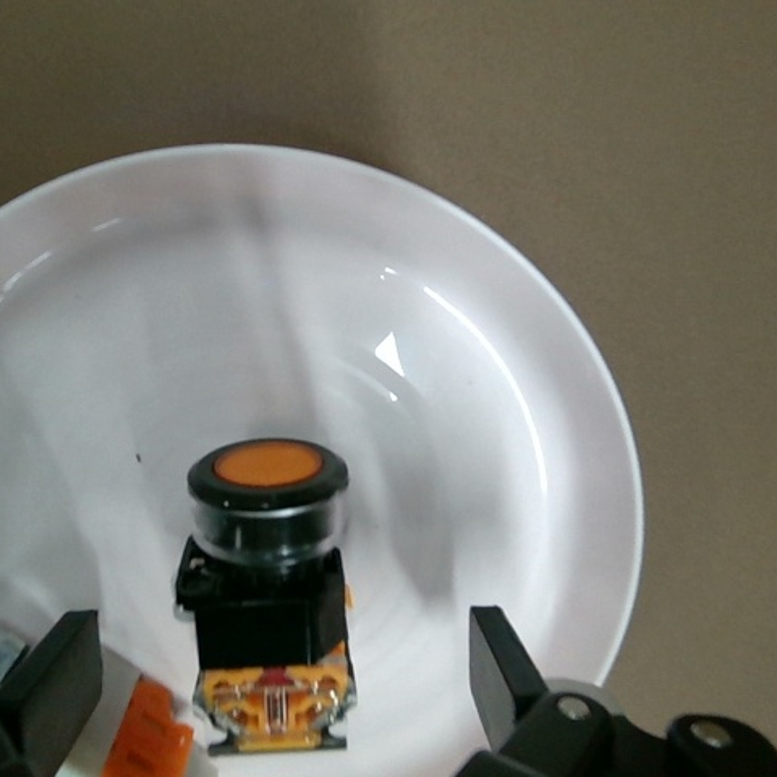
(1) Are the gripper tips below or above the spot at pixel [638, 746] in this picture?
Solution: above
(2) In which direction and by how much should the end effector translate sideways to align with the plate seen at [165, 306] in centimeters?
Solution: left by 2.5 centimetres
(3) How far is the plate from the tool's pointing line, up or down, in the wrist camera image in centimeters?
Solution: up by 8.1 centimetres
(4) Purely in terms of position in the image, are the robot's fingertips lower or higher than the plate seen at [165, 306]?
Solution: lower
